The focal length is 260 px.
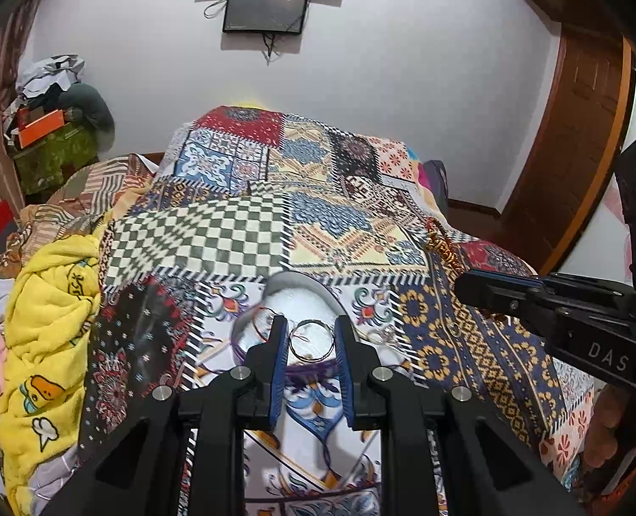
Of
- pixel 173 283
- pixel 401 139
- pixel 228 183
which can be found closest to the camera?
pixel 173 283

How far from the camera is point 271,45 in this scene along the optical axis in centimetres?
99.1

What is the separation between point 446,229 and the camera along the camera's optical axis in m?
0.546

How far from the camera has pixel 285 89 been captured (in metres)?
1.182

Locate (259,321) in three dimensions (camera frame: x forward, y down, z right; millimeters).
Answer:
(202, 51, -47)

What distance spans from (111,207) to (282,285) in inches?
29.46

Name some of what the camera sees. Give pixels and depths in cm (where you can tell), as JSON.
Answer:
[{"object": "thin silver bangle", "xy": [311, 339]}, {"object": "clear round dish", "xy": [297, 292]}, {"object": "patchwork quilt", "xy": [354, 222], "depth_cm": 33.7}, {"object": "yellow blanket", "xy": [49, 324]}]

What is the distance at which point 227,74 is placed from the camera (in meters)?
1.059

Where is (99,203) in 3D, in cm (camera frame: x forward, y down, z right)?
(60.8, -17.7, -70.9)

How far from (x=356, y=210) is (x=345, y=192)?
23.8 centimetres

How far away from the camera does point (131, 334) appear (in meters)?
0.196

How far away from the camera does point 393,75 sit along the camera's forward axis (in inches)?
45.93

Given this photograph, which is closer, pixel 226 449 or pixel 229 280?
pixel 226 449

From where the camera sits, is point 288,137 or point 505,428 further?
point 288,137

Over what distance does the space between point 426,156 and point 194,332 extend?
176.4 centimetres

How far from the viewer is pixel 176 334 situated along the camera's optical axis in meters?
0.198

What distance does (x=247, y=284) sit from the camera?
257 millimetres

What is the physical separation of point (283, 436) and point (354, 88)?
152.6 centimetres
